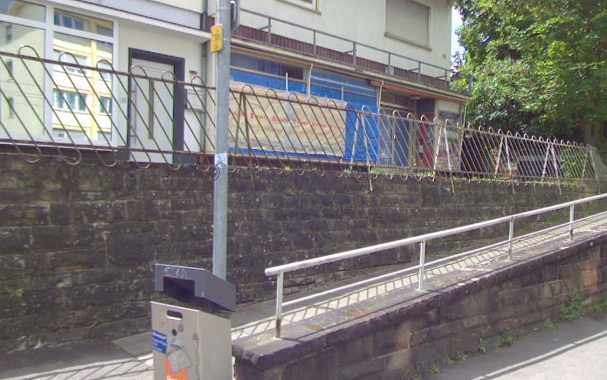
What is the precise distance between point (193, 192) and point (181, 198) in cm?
17

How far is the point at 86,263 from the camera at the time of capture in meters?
4.87

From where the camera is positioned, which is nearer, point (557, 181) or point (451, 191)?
point (451, 191)

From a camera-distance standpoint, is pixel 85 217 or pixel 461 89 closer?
pixel 85 217

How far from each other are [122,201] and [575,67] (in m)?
10.8

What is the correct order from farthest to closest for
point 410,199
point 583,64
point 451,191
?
point 583,64 → point 451,191 → point 410,199

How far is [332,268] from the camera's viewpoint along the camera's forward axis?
6931 mm

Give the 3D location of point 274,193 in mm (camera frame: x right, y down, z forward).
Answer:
(-349, 44, 6442)

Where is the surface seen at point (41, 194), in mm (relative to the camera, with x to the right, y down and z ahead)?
(-2312, 42, 4721)

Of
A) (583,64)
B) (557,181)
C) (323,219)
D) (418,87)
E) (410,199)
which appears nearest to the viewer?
(323,219)

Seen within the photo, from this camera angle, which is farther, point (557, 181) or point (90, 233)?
point (557, 181)

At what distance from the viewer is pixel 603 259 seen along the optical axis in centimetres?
686

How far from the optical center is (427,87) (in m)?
17.4

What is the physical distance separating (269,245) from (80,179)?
223cm

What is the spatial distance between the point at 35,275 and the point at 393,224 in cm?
489

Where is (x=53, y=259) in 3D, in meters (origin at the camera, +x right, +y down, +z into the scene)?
(-2.20, 0.59, 4.70)

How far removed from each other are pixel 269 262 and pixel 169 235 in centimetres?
128

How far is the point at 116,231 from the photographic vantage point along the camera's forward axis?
16.8 ft

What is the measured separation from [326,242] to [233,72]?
4.09 m

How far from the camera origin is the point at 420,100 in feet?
60.0

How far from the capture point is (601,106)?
12711 millimetres

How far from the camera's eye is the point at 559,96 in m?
13.3

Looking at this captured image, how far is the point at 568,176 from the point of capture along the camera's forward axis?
12073mm
